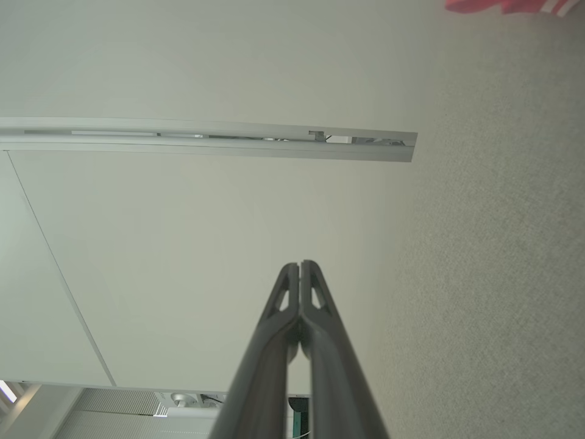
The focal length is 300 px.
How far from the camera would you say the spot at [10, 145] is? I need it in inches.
31.3
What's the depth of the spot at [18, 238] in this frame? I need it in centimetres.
91.5
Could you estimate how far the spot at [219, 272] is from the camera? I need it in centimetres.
93.5
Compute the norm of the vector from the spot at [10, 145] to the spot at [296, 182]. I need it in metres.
0.762
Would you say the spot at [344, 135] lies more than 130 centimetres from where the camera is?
no
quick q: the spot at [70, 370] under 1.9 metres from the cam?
yes
